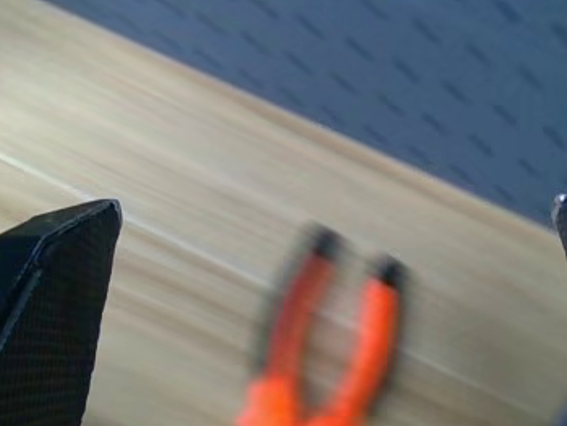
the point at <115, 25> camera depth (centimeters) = 34.8
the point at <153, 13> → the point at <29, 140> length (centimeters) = 9.5
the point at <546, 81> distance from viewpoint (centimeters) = 28.1
